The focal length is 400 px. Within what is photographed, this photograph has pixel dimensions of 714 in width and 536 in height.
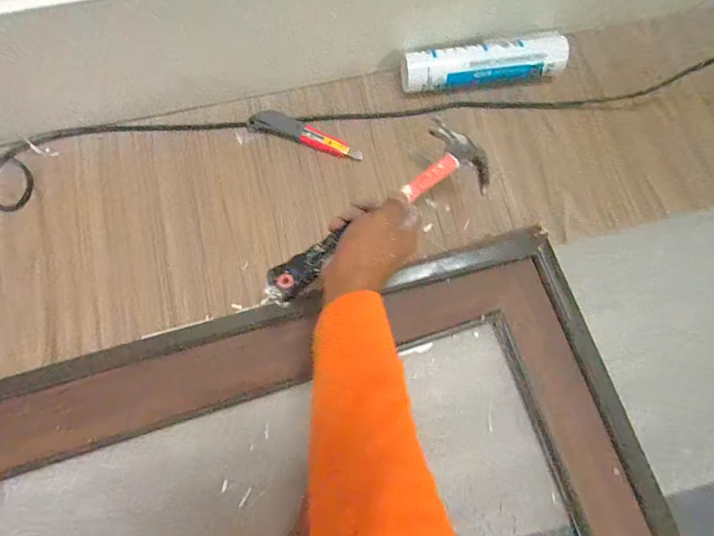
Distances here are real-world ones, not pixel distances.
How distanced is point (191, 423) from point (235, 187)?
0.966ft

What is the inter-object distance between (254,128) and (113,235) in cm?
23.1

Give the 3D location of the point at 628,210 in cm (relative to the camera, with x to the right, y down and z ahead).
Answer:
(36.4, -7.8, 53.8)

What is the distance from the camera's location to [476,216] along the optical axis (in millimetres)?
527

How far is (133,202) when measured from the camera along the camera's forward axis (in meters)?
0.53

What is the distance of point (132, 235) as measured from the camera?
519 millimetres

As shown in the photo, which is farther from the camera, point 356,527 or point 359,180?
point 359,180

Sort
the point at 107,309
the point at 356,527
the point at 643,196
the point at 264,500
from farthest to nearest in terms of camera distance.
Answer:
1. the point at 643,196
2. the point at 107,309
3. the point at 264,500
4. the point at 356,527

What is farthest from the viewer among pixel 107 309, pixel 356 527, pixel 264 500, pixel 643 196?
pixel 643 196

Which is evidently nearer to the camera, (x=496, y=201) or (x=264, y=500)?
(x=264, y=500)

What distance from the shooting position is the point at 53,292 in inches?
19.80

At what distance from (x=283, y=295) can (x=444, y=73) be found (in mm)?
374

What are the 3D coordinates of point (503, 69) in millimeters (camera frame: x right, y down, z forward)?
(195, -264, 533)

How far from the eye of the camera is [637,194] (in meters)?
0.55

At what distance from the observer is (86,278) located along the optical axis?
0.51 m

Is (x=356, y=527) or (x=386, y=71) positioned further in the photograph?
(x=386, y=71)

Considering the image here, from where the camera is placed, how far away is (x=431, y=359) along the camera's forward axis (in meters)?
0.48

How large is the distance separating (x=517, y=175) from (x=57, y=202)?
0.61m

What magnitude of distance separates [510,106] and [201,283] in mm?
487

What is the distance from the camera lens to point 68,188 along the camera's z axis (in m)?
0.53

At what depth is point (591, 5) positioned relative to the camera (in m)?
0.58

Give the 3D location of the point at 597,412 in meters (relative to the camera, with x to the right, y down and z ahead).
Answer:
(0.279, 0.168, 0.466)

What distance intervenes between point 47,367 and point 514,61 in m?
0.70
